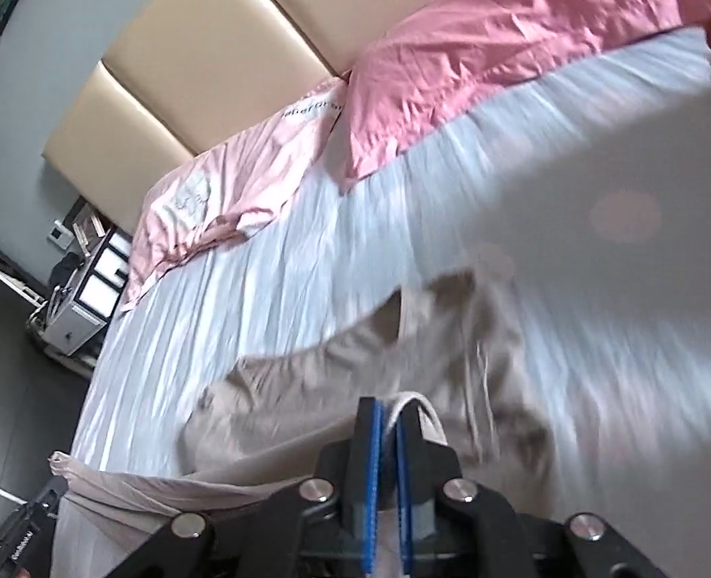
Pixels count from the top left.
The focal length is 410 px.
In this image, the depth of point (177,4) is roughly 74.8 cm.
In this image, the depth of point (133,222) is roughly 126.7 cm.
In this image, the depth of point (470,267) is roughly 38.4 cm.
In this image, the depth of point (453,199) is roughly 45.8 cm.
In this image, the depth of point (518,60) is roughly 50.0 cm.
